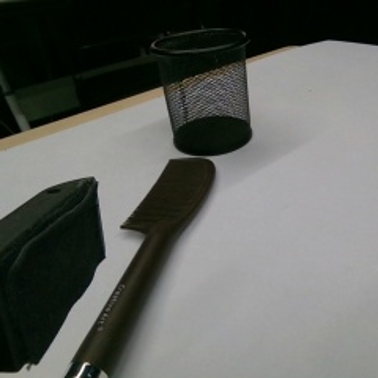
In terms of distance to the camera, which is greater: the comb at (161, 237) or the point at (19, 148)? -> It would be the point at (19, 148).
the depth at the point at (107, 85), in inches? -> 52.1 in from the camera.
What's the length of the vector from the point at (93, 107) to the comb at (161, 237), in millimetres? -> About 1029 mm.
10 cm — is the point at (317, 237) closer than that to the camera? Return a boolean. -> False
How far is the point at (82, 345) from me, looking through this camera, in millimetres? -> Roughly 165 mm.
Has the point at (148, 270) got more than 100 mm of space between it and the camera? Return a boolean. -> True
